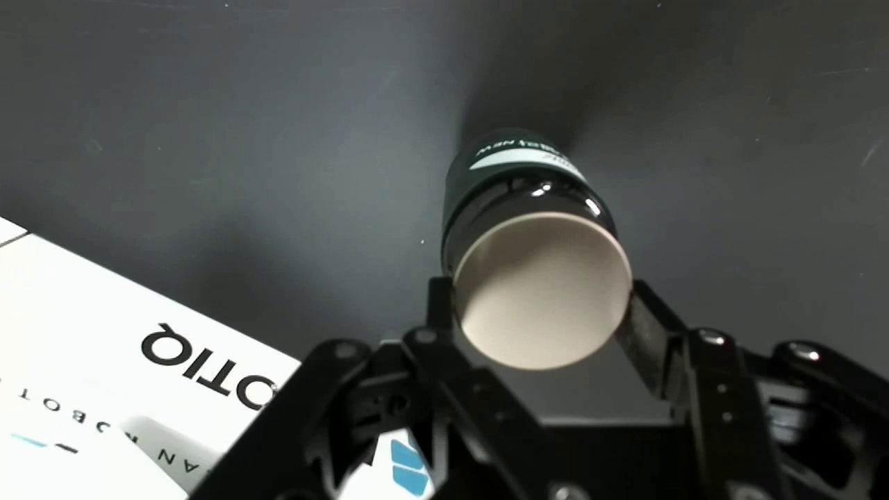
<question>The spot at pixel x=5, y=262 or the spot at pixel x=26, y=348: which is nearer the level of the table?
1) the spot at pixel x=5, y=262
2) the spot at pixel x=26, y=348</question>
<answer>1) the spot at pixel x=5, y=262</answer>
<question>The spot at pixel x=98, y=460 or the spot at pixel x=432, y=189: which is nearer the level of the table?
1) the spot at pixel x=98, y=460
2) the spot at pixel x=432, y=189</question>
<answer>2) the spot at pixel x=432, y=189</answer>
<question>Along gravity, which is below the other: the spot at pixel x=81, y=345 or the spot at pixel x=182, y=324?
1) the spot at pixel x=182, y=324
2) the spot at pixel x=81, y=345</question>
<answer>1) the spot at pixel x=182, y=324</answer>
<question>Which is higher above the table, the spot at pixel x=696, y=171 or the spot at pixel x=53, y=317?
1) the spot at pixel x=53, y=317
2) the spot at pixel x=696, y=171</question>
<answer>1) the spot at pixel x=53, y=317</answer>
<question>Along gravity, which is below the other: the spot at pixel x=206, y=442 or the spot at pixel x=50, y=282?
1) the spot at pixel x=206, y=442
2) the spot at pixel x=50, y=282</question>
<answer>2) the spot at pixel x=50, y=282</answer>
